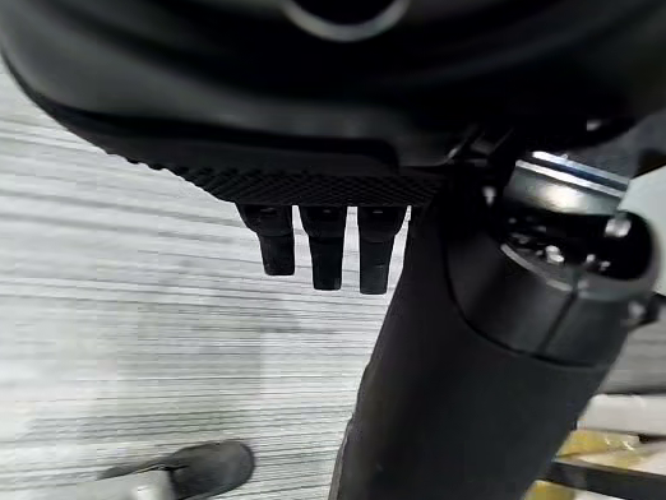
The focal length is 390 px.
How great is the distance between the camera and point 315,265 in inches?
6.80

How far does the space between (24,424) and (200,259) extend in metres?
0.277

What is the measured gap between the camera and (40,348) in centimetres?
48.8

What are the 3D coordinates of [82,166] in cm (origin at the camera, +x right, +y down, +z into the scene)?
(-33.2, -11.0, 54.6)

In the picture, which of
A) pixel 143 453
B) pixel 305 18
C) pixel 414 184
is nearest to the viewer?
pixel 305 18

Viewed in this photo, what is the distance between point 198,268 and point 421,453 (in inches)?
20.97

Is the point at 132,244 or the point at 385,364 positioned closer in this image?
the point at 385,364

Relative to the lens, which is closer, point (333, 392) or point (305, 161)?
point (305, 161)

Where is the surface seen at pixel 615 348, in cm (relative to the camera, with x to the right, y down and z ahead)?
(3.7, 1.3, 4.7)

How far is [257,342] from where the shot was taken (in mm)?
553

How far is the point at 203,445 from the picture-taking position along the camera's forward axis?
50.8cm

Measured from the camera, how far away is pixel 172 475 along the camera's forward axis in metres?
0.476

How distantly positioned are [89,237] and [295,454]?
15.94 inches

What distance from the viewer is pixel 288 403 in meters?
0.548

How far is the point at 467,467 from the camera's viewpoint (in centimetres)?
5.9

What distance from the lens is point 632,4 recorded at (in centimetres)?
4.0

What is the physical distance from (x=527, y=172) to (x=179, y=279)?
0.548m

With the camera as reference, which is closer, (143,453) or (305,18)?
(305,18)

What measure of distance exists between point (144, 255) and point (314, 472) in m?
0.386

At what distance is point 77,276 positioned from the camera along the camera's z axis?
1.697ft

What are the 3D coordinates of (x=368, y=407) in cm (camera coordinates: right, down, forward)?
(0.7, 3.0, 7.0)

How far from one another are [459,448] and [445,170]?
44mm

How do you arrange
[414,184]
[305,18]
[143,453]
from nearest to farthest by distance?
[305,18] → [414,184] → [143,453]
